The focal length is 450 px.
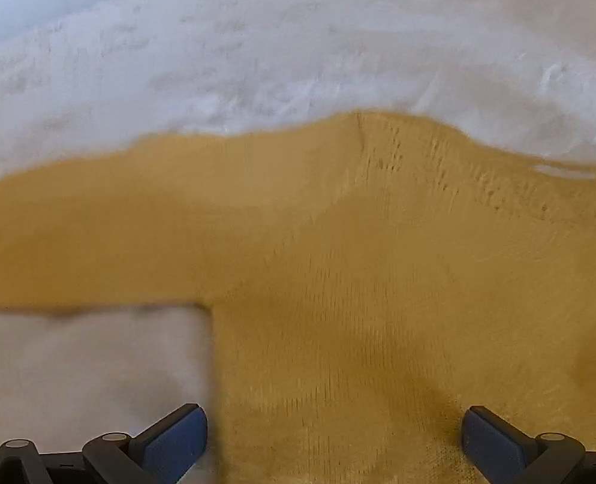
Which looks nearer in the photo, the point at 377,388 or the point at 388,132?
the point at 377,388

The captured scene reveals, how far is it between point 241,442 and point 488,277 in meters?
0.120

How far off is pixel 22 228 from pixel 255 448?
172 mm

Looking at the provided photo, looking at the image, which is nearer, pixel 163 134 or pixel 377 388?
pixel 377 388

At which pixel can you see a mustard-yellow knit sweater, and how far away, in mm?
(400, 280), 174 mm

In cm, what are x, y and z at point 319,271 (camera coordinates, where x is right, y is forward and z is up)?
(0.8, 17.8, -1.2)

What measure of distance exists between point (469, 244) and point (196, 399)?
13.3cm

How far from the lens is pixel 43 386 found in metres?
0.135

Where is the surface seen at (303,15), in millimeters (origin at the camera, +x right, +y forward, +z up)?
(2, 514, 290)

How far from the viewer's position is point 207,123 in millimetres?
276

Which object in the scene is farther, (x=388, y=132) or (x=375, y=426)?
(x=388, y=132)

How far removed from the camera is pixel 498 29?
55.6 centimetres

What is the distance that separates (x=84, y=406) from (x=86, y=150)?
7.14 inches

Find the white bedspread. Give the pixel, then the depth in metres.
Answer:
(340,40), 0.424 metres

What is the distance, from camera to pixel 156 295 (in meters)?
0.167

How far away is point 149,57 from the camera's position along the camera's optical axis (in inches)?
15.37

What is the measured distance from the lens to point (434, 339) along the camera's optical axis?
15.2 centimetres

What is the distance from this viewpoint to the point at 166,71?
0.356 meters

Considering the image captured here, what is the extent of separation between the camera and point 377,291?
0.170 m
